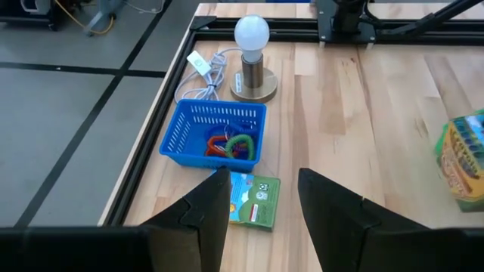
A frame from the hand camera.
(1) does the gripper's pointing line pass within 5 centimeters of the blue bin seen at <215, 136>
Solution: no
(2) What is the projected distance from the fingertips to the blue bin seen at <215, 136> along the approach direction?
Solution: Roughly 11.4 inches ahead of the tips.
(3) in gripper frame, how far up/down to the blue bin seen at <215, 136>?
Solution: Move 3.2 inches down.
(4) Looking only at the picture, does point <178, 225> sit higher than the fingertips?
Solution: No.
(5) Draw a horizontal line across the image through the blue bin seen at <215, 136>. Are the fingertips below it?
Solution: Yes.
